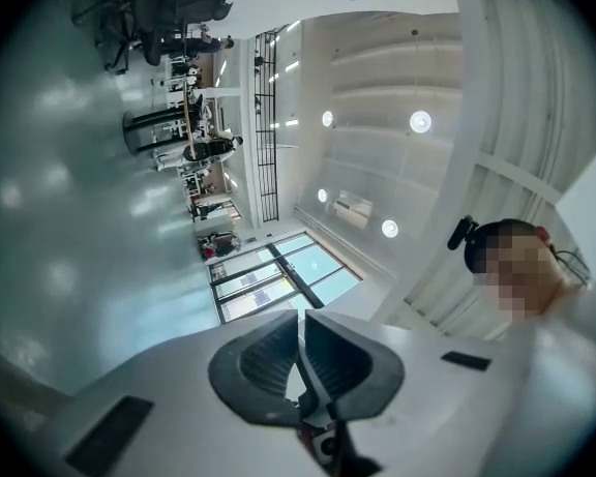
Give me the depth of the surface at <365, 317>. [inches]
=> 147.2 in.
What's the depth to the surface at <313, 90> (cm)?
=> 500.0 cm.
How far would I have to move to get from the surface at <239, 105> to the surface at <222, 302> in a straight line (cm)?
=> 672.5 cm.
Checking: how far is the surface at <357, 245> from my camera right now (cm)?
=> 567.3 cm.
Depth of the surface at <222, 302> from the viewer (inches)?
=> 174.4 in.
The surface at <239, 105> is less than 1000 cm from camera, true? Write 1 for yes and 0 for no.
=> 1
